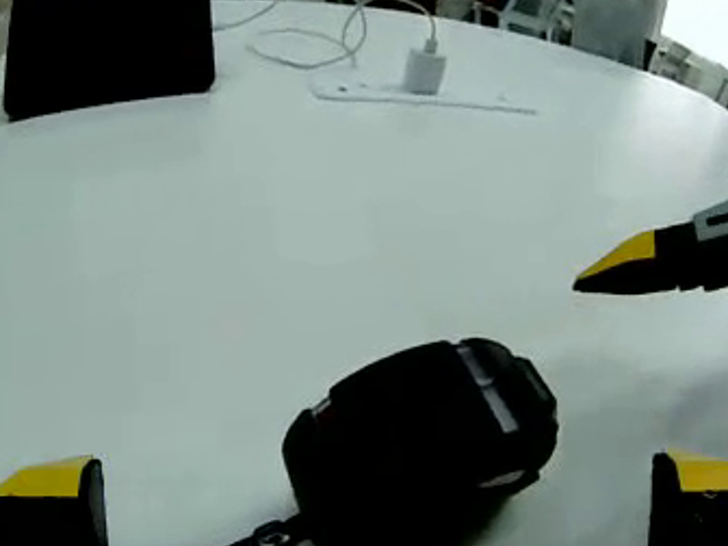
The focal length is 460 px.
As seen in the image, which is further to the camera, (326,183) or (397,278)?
(326,183)

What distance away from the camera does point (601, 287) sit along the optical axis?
210 millimetres

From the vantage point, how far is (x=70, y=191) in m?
0.281

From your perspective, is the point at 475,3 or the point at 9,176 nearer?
the point at 9,176

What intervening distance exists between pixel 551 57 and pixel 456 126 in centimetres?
69.4

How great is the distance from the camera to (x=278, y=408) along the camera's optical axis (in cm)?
19.9

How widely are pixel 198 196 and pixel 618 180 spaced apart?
0.434 meters

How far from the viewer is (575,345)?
25.5 centimetres

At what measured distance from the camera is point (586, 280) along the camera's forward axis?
21.4 centimetres

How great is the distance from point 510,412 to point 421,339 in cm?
12.8

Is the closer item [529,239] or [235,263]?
[235,263]

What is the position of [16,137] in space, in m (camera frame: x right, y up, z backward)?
(-0.323, 0.115, -0.321)

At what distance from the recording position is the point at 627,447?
203mm

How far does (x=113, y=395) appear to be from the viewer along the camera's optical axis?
185 millimetres

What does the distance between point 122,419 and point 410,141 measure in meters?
0.343

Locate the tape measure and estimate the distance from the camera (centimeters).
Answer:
(425, 447), 11.1 centimeters

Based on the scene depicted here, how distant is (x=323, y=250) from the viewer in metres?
0.284

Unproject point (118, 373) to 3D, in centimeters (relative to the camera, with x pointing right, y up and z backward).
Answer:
(-11.7, -4.9, -19.4)
